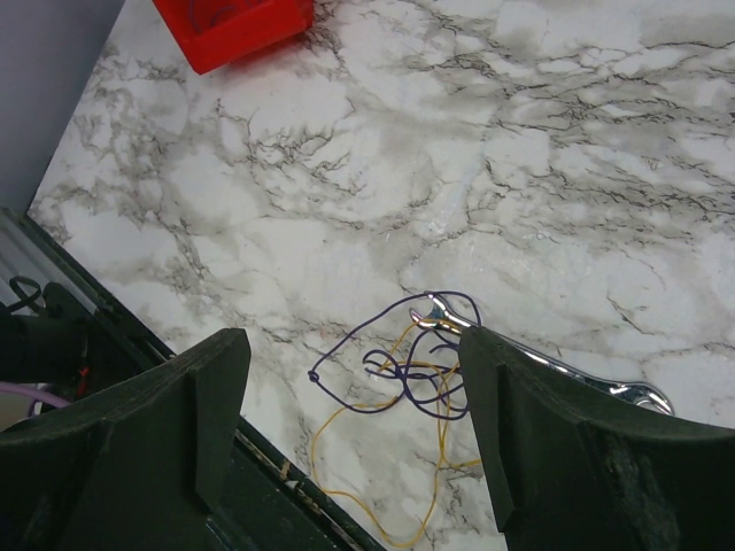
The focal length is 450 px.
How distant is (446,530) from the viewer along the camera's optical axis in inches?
10.32

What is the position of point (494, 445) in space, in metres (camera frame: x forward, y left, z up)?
(0.114, -0.031, -0.043)

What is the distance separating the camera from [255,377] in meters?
0.347

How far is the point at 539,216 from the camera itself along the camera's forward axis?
27.0cm

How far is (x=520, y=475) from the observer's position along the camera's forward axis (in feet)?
0.306

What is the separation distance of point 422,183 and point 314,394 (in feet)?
0.546

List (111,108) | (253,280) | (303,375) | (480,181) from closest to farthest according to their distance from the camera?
1. (480,181)
2. (303,375)
3. (253,280)
4. (111,108)

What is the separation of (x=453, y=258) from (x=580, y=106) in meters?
0.119

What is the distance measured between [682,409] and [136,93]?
566 mm

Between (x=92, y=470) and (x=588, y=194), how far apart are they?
0.267 meters

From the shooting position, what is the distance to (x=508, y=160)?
285 millimetres

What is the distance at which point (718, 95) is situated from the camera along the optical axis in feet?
0.780

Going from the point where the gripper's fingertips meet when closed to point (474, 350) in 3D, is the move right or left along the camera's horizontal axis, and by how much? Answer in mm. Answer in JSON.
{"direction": "right", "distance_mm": 37}

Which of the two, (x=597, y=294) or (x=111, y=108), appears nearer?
(x=597, y=294)

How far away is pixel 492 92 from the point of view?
0.298 metres

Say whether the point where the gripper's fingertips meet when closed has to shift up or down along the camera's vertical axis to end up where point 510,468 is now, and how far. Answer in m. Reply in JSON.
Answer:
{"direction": "down", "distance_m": 0.023}

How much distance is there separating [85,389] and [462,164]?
0.407m

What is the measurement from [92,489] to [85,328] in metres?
0.454

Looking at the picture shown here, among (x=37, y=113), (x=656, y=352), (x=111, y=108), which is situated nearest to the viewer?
(x=656, y=352)

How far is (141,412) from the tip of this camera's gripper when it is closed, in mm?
77

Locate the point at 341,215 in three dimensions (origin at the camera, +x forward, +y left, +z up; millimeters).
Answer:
(337, 22, 47)

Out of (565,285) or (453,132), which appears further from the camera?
(453,132)

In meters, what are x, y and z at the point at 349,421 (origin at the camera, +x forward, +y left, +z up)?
(0.303, 0.014, -0.097)

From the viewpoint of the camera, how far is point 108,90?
1.715 ft

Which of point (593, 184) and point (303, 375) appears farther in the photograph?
point (303, 375)

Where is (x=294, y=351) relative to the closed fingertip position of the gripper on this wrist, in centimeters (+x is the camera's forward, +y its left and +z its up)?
(18.5, 5.0, -3.5)

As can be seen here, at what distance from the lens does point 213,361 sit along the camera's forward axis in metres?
0.116
